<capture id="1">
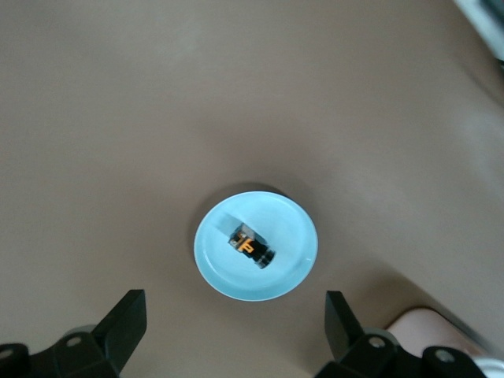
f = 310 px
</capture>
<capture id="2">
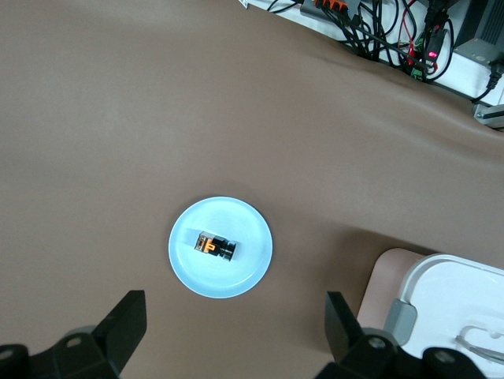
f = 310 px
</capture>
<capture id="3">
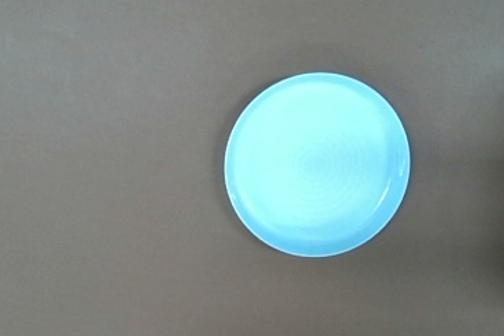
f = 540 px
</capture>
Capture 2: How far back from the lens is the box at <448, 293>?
Approximately 17.7 in.
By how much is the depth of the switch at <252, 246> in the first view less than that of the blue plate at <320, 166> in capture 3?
4.5 in.
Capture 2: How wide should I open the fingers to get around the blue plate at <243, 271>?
Approximately 7.4 in.
